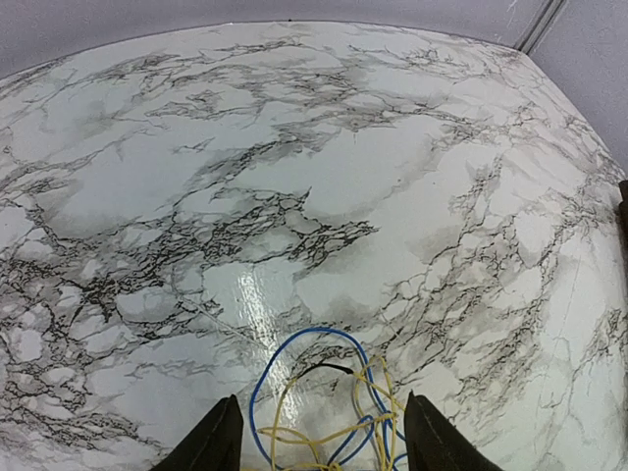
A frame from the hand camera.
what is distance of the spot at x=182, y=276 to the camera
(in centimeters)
Close to 19.4cm.
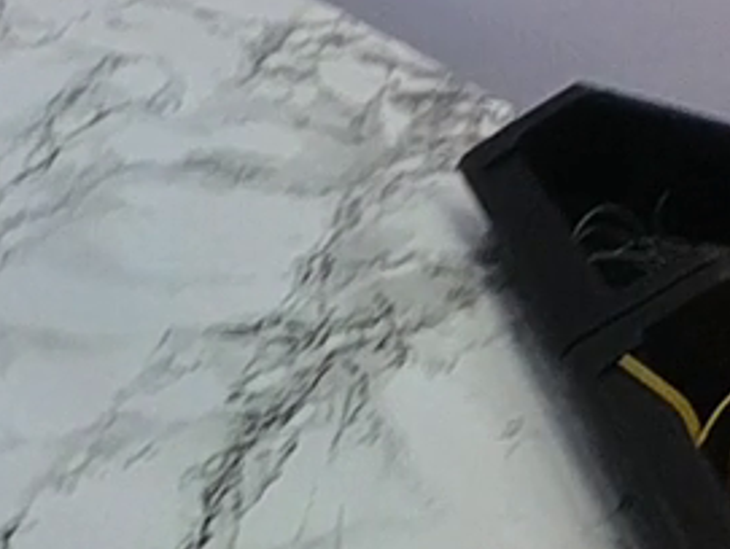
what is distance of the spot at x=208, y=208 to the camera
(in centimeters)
Close to 37.1cm.
